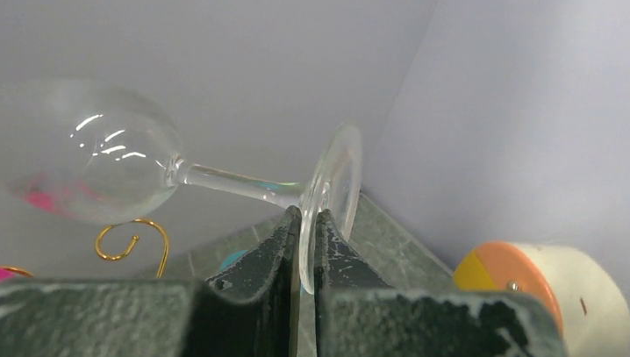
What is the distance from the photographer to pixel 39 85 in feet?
1.311

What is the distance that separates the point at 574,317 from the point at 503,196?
312mm

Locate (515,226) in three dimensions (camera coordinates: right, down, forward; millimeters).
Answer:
(435, 104, 805)

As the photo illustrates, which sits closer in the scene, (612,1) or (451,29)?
(612,1)

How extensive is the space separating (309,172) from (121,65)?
492mm

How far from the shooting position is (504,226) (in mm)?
821

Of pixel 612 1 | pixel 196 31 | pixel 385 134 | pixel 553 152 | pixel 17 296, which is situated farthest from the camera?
pixel 385 134

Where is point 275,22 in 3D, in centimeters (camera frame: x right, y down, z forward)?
(-5.7, -22.8, 54.8)

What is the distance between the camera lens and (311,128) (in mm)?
770

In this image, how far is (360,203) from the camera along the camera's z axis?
1.003 metres

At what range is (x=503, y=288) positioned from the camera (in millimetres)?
620

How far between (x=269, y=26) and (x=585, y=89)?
0.560m

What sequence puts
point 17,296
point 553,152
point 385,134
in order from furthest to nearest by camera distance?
point 385,134
point 553,152
point 17,296

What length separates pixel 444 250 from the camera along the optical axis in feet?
3.111

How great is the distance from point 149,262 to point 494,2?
816mm

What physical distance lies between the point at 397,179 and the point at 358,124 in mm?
206

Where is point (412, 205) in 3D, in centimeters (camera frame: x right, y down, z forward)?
(25.6, 7.0, 98.1)

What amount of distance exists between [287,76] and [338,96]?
0.160 m

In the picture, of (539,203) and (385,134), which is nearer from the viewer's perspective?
(539,203)

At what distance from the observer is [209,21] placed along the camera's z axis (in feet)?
1.576

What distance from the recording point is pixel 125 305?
33 mm

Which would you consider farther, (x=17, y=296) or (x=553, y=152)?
(x=553, y=152)

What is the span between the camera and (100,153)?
15.6 cm
